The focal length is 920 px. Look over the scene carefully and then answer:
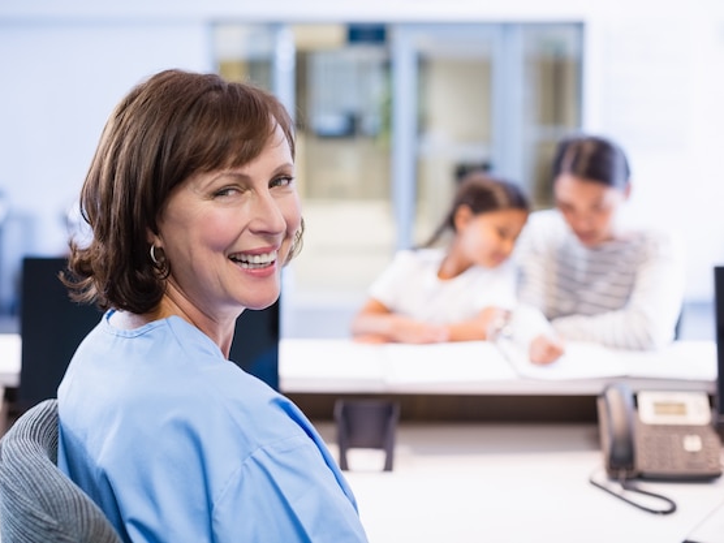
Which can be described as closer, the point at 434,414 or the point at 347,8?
the point at 434,414

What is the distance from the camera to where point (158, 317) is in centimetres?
105

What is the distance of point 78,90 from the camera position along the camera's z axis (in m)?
6.86

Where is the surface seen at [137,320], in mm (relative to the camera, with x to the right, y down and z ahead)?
(-260, 57, 1056)

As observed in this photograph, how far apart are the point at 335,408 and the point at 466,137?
4.99 m

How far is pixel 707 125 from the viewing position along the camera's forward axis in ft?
21.0

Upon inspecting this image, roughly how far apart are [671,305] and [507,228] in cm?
55

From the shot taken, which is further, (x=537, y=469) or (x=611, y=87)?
(x=611, y=87)

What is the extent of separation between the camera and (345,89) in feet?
23.6

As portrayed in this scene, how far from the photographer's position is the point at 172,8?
6500mm

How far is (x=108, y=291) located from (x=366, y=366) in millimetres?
1050

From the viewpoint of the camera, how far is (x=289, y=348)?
2245 mm

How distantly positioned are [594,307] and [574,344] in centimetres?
46

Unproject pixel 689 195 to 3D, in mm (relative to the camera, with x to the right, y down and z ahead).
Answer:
(2297, -530, 6466)

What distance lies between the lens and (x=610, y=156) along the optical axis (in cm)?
257

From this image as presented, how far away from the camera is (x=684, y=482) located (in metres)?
1.74

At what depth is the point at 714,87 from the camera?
6370 mm

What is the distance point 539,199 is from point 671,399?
507 centimetres

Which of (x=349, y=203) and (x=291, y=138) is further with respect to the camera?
(x=349, y=203)

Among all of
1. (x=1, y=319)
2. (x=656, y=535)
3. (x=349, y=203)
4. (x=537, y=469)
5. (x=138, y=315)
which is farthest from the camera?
(x=349, y=203)

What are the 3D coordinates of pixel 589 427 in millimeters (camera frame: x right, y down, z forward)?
(514, 354, 2082)

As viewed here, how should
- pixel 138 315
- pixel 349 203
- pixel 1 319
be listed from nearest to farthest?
pixel 138 315, pixel 1 319, pixel 349 203

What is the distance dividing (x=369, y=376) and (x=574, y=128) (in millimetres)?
5089
